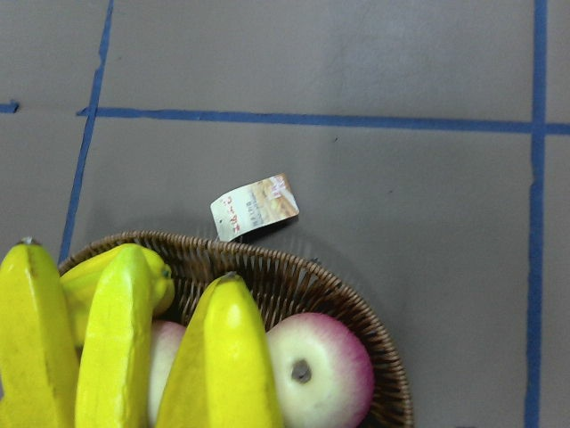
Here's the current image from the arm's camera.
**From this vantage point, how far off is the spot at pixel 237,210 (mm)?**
about 351 millimetres

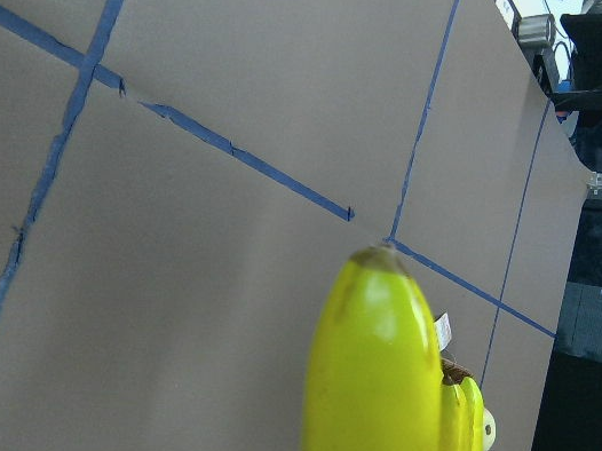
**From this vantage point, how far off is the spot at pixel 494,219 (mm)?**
about 869 millimetres

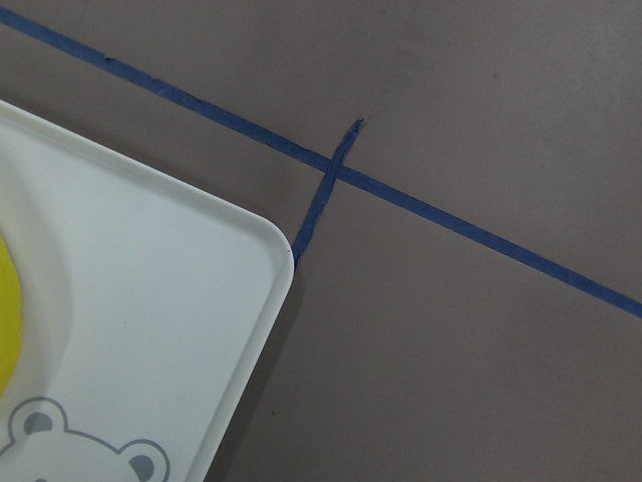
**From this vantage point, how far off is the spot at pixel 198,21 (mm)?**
about 312 millimetres

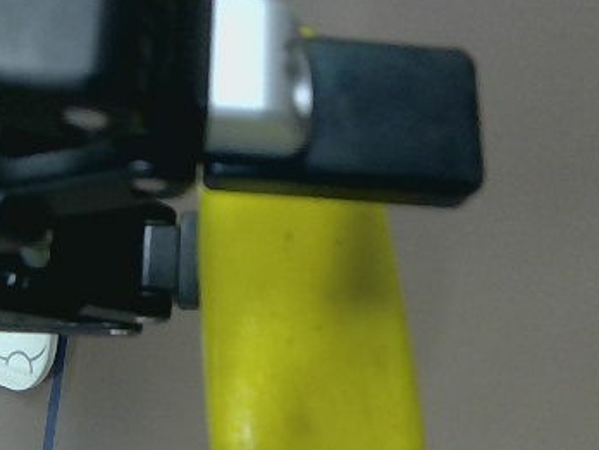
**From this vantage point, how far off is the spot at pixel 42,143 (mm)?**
about 103 millimetres

